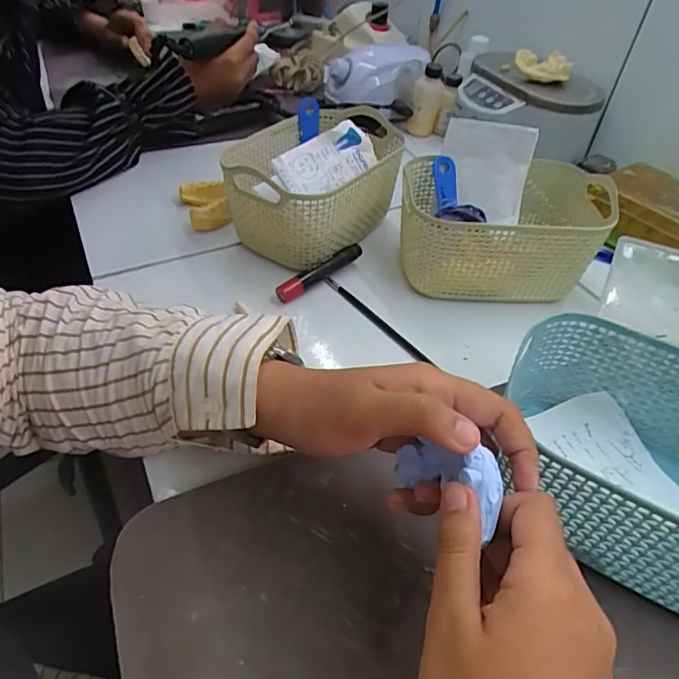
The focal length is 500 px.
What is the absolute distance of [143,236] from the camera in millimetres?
490

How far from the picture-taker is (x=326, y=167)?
0.454m

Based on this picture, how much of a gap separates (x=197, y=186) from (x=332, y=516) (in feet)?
1.235

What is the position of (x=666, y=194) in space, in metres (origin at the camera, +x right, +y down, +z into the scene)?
(0.317, -0.141, 0.487)

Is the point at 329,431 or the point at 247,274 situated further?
the point at 247,274

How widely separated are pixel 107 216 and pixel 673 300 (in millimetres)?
518

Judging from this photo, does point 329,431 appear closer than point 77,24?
Yes

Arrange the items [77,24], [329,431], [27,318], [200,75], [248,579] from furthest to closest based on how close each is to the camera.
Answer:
[77,24], [200,75], [27,318], [248,579], [329,431]

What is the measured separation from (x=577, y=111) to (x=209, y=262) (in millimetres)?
420

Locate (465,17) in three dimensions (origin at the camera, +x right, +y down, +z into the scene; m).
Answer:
(0.183, -0.467, 0.731)

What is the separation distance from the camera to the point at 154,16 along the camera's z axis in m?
0.972

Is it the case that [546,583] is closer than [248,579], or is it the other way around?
[546,583]

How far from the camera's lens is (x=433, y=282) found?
1.395 feet

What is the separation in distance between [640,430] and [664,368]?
0.174ft

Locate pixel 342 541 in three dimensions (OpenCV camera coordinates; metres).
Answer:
(0.002, 0.115, 0.286)

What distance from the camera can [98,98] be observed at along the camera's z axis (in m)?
0.530

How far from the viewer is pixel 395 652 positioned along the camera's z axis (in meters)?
0.247

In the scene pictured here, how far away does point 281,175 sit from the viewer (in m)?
0.421

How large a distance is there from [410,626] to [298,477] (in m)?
0.101

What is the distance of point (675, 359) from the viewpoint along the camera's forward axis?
0.293 metres

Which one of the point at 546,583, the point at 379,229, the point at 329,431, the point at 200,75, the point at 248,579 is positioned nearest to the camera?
the point at 546,583

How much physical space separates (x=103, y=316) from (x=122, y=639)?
178 mm

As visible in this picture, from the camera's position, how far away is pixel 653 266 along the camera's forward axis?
1.309 ft
